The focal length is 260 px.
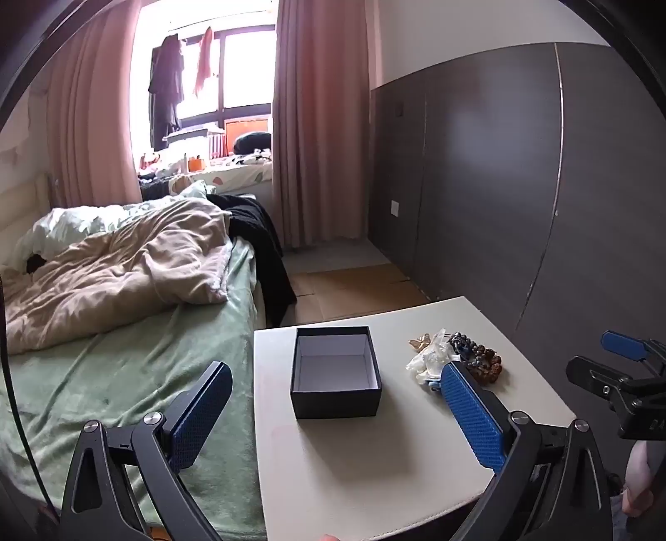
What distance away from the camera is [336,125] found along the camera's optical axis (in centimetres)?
141.7

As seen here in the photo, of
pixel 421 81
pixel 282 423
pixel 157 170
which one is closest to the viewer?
pixel 282 423

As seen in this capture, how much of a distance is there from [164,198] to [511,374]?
151.7 cm

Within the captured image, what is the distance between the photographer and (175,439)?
0.06 meters

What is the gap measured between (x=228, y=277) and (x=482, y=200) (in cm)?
86.6

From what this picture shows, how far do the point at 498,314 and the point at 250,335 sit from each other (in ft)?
2.66

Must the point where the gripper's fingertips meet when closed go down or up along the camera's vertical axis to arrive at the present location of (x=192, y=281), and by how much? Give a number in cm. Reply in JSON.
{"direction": "up", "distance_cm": 5.2}

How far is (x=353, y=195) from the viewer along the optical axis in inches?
65.28

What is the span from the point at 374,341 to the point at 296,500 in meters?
0.27

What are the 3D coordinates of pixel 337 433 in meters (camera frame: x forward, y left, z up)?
(0.270, -0.003, -0.172)

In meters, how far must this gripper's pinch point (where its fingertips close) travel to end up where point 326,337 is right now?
0.23

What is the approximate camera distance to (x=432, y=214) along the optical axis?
110.1 centimetres

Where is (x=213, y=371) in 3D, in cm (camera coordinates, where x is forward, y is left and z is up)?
(9.4, 5.0, -3.4)

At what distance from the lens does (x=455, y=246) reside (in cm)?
97.8

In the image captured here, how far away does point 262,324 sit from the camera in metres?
0.79

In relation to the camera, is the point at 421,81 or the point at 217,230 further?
the point at 421,81

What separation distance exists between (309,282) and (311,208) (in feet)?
1.81

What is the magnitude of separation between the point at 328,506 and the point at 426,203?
4.006ft

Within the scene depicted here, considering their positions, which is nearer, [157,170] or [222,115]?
[157,170]

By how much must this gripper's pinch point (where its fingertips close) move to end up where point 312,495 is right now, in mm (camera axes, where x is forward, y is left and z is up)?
(71, 23, -179)

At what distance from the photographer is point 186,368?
33.8 centimetres

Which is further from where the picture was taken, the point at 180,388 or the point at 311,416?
the point at 180,388

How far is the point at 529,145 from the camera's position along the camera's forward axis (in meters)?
0.50

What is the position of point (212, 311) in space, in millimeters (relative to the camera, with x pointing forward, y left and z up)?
(476, 249, -46)

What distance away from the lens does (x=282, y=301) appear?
115.2cm

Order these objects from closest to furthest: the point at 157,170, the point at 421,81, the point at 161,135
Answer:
the point at 421,81 → the point at 161,135 → the point at 157,170

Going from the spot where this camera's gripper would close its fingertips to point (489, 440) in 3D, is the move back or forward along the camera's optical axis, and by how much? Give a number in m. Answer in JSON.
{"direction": "back", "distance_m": 0.069}
